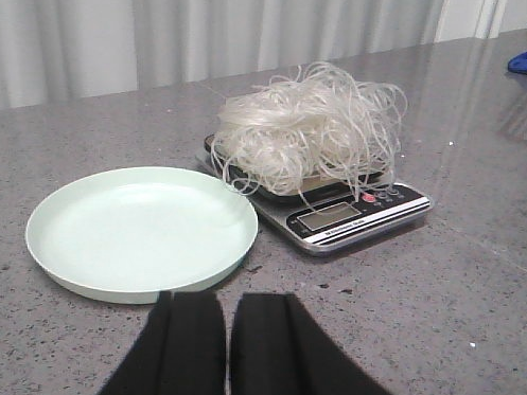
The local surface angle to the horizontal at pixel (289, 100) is 17°.
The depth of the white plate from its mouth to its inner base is 2 centimetres.
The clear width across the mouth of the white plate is 18 centimetres.
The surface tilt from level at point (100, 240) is 0°.
